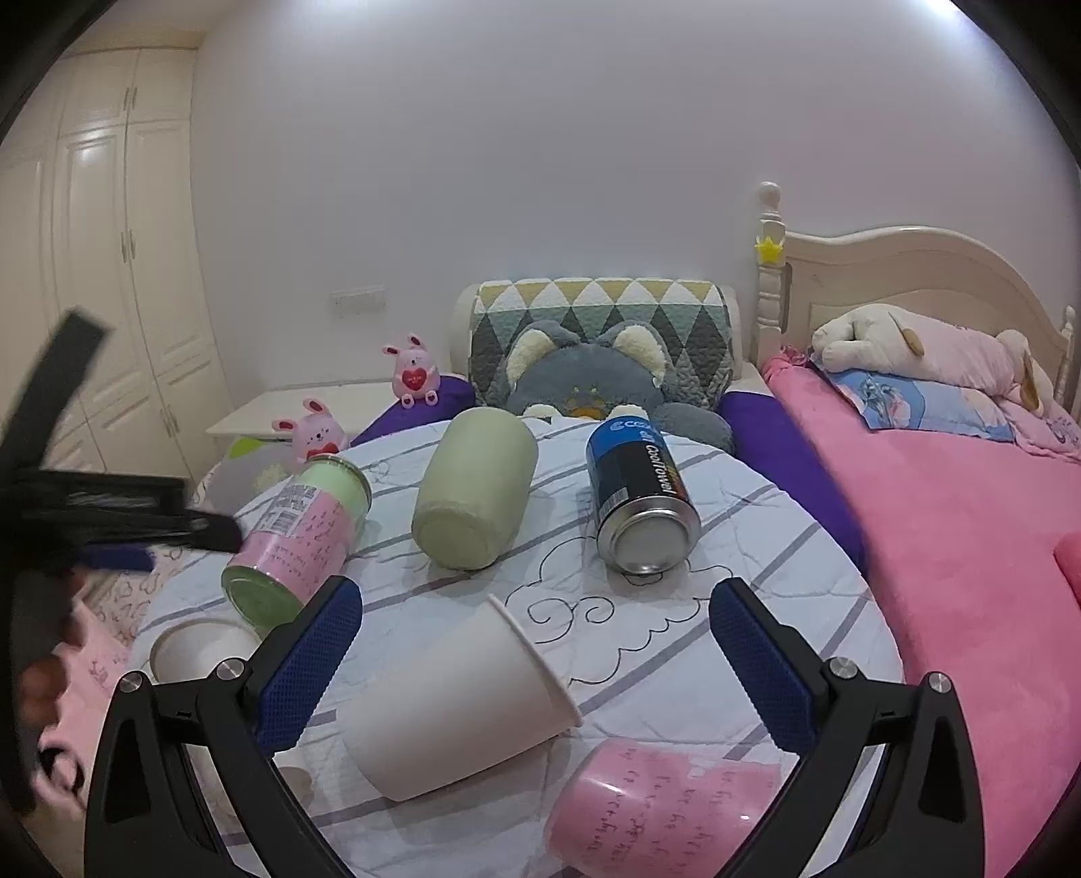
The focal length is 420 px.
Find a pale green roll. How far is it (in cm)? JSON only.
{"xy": [474, 489], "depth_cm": 25.3}
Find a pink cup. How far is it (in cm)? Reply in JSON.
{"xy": [636, 812], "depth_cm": 9.0}
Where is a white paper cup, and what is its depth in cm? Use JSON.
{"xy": [478, 699], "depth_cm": 13.3}
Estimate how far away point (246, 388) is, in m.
1.558
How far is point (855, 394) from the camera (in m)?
0.715
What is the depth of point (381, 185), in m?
1.014
